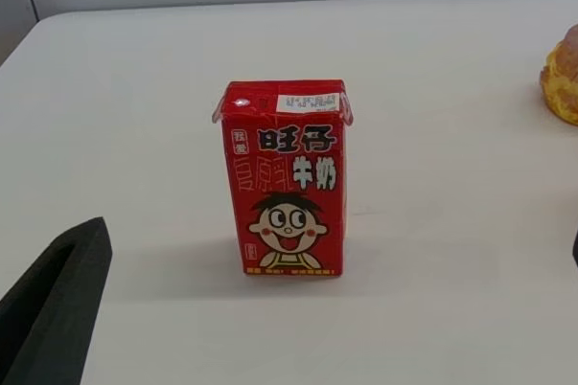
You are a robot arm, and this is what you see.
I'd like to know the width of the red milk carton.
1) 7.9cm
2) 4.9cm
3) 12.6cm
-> 2
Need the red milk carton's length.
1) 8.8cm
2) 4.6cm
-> 1
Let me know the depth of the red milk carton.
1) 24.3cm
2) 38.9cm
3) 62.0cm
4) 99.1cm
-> 1
